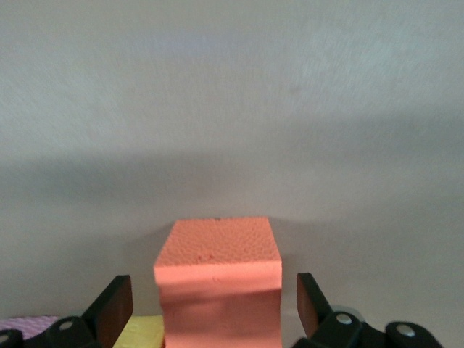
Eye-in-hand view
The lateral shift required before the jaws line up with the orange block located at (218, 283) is 4 mm to the right.
